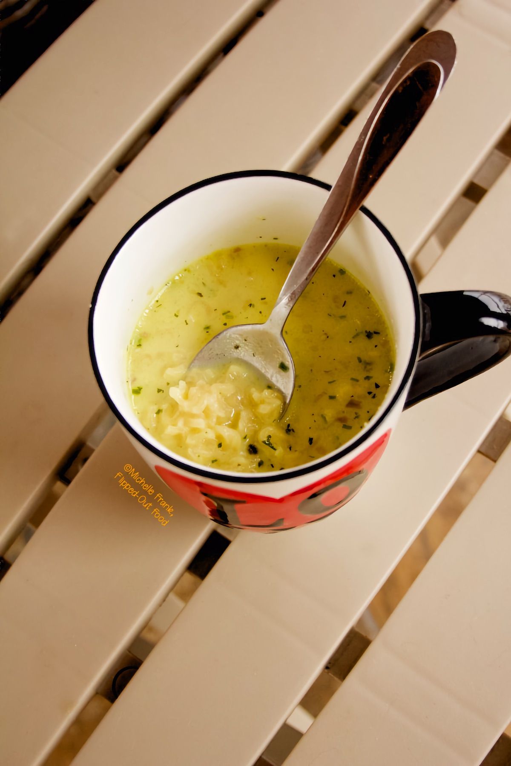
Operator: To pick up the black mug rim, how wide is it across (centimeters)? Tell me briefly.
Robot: Looks like 8.4 centimetres.
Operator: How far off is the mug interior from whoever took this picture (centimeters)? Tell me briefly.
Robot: The depth is 33.0 centimetres.
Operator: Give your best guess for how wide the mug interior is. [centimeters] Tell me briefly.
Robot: 9.0 centimetres or so.
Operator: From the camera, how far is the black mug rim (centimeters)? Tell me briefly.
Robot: Roughly 26.6 centimetres from the viewpoint.
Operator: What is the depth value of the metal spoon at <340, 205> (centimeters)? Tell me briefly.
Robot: Its depth is about 29.3 centimetres.
